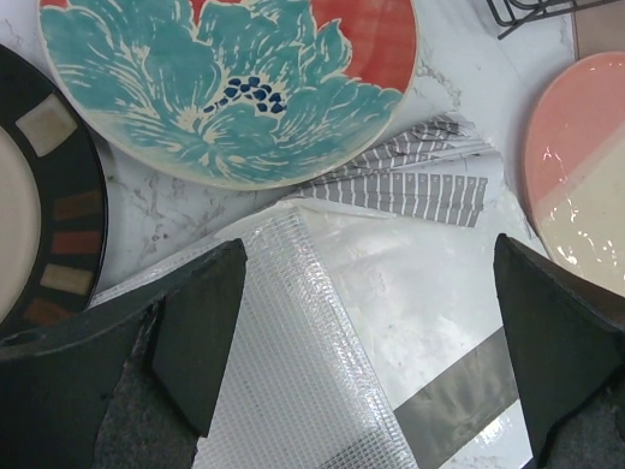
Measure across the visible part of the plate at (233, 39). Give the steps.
Physical size ≈ 21.0 cm
Opposite edges: (45, 45), (416, 45)
Size in pixels = 416 - 45 = 371 px
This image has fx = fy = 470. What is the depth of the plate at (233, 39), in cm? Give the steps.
Depth = focal length * physical size / size in pixels = 470 * 21.0 / 371 = 26.6 cm
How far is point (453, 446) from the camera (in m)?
0.28
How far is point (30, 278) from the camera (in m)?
0.23
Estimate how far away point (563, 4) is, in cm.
38.4
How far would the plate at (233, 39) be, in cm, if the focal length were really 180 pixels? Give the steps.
Depth = focal length * physical size / size in pixels = 180 * 21.0 / 371 = 10.2 cm
